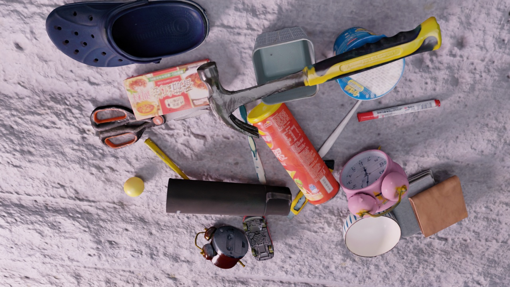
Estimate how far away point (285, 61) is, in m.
0.531
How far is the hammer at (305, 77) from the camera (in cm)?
51.1
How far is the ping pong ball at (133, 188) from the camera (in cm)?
74.6
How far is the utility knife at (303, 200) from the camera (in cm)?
76.4
